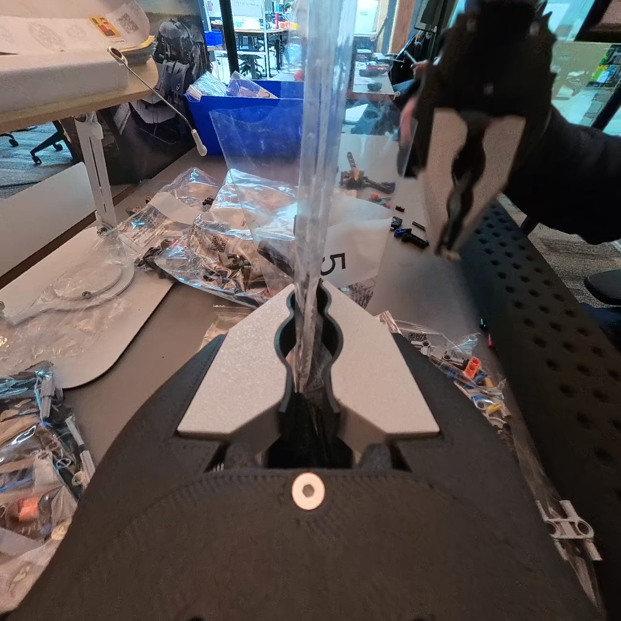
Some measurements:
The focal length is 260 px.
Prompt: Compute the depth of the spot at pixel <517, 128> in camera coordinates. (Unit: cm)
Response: about 18.5 centimetres

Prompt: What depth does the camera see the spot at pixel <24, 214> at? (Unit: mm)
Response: about 382 millimetres

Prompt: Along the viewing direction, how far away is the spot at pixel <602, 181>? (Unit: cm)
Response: about 30.2 centimetres

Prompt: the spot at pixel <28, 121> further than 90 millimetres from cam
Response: yes

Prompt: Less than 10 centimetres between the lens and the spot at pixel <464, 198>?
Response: no

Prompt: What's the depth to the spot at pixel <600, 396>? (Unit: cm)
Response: about 19.3 centimetres

